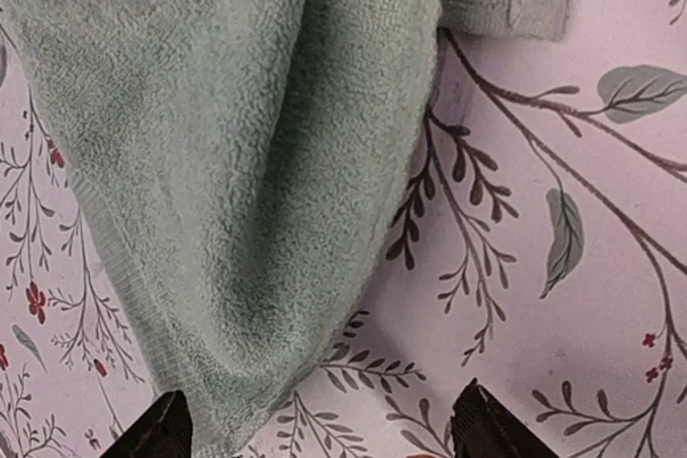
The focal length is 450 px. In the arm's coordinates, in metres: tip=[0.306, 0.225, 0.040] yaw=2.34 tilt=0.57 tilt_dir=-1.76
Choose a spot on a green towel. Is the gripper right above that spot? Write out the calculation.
Green towel: pixel (225, 25)
Going straight down, the gripper lands at: (359, 365)
Offset right in the image ≈ -0.029 m
Offset up in the image ≈ 0.095 m
Image right, in the arm's axes = (cos(yaw), sin(yaw)) = (cos(2.34), sin(2.34)) = (-0.696, 0.718)
Image up, in the arm's axes = (-sin(yaw), cos(yaw)) = (-0.718, -0.696)
Move = offset right × image right + offset up × image up = -0.029 × (-0.696, 0.718) + 0.095 × (-0.718, -0.696) = (-0.048, -0.087) m
Target = tip + move = (0.306, 0.225) + (-0.048, -0.087) = (0.258, 0.138) m
Length of the move = √((-0.048)² + (-0.087)²) = 0.099 m
Lined up (within 0.02 m)? 0.099 ≥ 0.02, so no
